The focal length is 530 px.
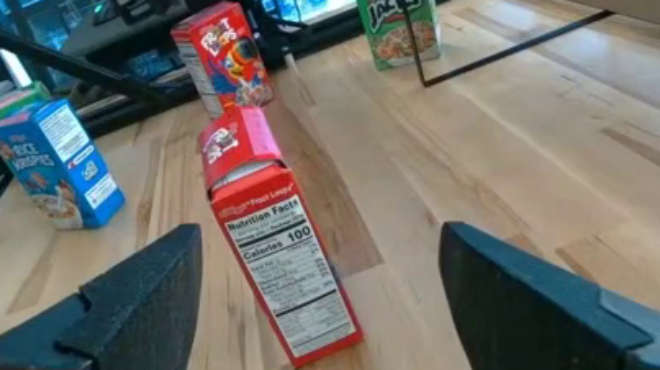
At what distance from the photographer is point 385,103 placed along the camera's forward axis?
0.54m

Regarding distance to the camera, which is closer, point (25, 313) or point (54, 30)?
point (25, 313)

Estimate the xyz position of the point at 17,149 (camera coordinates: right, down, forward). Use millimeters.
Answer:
(-289, -32, 462)

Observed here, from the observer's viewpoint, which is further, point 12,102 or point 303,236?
point 12,102

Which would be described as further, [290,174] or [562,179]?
[562,179]

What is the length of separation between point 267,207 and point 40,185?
0.35m

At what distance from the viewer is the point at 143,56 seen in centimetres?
108.9

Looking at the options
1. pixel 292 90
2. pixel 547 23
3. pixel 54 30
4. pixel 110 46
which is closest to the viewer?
pixel 547 23

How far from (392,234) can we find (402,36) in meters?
0.29

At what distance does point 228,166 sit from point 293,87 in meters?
0.42

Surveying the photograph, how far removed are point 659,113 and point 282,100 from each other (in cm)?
37.2

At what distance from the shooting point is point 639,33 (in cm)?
49.7

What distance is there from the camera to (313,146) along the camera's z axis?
506mm

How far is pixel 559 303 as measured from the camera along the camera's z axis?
7.3 cm

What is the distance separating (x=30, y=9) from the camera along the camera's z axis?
1552 millimetres

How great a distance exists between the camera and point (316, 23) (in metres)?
0.77

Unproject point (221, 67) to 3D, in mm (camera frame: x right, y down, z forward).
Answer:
(-121, -131, 578)

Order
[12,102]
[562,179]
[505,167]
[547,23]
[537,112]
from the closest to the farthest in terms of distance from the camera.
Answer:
1. [562,179]
2. [505,167]
3. [537,112]
4. [12,102]
5. [547,23]

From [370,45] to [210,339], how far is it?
0.39 m

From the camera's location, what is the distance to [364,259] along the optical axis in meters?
0.35

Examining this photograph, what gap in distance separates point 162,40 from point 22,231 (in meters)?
0.64

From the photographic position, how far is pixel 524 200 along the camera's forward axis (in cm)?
35.7

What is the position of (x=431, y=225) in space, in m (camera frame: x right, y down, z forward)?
(0.066, 0.026, 0.365)
